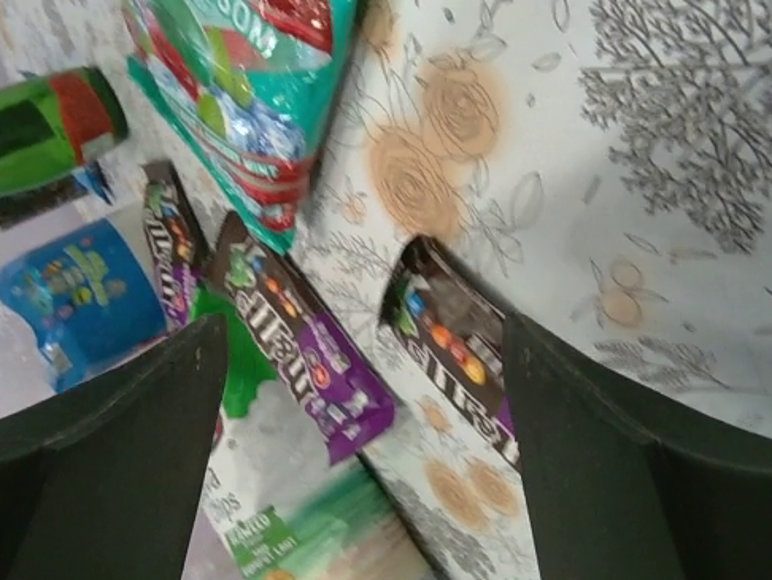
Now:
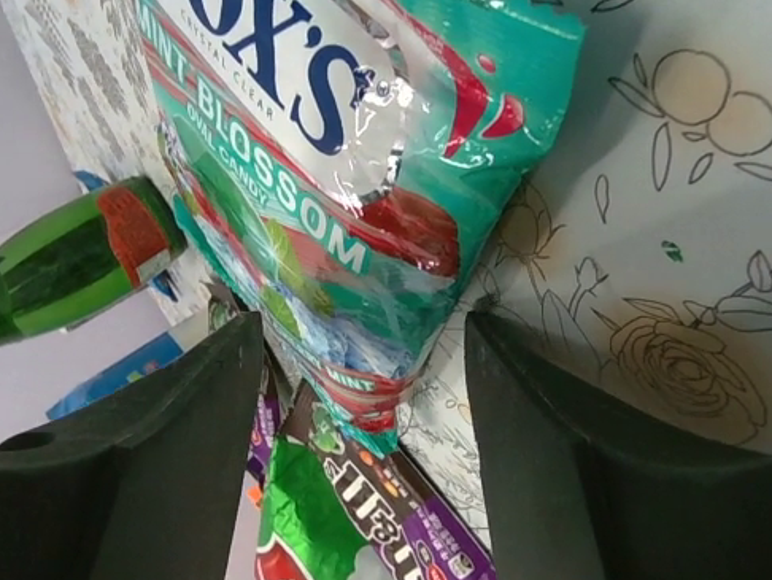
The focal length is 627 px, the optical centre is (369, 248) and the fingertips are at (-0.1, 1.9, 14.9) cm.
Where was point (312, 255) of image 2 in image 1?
[239, 49]
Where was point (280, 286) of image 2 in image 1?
[213, 88]
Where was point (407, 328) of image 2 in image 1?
[300, 103]
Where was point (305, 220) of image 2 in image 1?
[236, 19]
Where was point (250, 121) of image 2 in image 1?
out of view
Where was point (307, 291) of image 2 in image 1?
[233, 83]
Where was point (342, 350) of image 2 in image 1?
[255, 136]
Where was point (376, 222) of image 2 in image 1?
[282, 8]
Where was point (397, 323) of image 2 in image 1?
[294, 99]
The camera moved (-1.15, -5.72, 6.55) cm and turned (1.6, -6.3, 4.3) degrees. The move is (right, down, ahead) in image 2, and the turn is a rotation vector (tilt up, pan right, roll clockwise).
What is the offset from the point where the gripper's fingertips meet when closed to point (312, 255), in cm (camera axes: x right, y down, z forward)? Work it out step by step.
Same point in image 1: (239, 49)
Lens distortion: small
With the camera's turn undone = (239, 49) rotated by (-1.6, 6.3, -4.3) degrees = (297, 79)
Shift in y = 79 - 255 = -176 px
Pixels from centre = 79 - 248 = -169 px
Depth = (focal length × move down - pixels from centre × move ahead) / shift = (627 × (-5.72) - (-169) × 6.55) / (-176) = (-3586.44 - (-1106.95)) / (-176) = -2479.49 / (-176) = 14.1 cm
Right of the camera = (x - centre x) × depth / focal length = (312 - 369) × 14.1 / 627 = -1.3 cm
Down from the camera = (y - centre y) × depth / focal length = (255 - 248) × 14.1 / 627 = 0.2 cm
Offset = (right, down, depth) - fingertips = (-1.3, 0.2, 14.1) - (-0.1, 1.9, 14.9) = (-1.2, -1.7, -0.8) cm
Between the fingers? maybe
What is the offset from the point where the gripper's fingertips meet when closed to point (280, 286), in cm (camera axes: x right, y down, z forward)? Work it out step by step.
Same point in image 1: (213, 88)
Lens distortion: small
With the camera's turn undone = (213, 88) rotated by (-1.6, 6.3, -4.3) degrees = (275, 119)
Shift in y = 119 - 286 = -167 px
Pixels from centre = 119 - 248 = -129 px
Depth = (focal length × move down - pixels from centre × move ahead) / shift = (627 × (-5.72) - (-129) × 6.55) / (-167) = (-3586.44 - (-844.95)) / (-167) = -2741.49 / (-167) = 16.4 cm
Right of the camera = (x - centre x) × depth / focal length = (280 - 369) × 16.4 / 627 = -2.3 cm
Down from the camera = (y - centre y) × depth / focal length = (286 - 248) × 16.4 / 627 = 1.0 cm
Offset = (right, down, depth) - fingertips = (-2.3, 1.0, 16.4) - (-0.1, 1.9, 14.9) = (-2.2, -0.9, 1.5) cm
Between the fingers? no
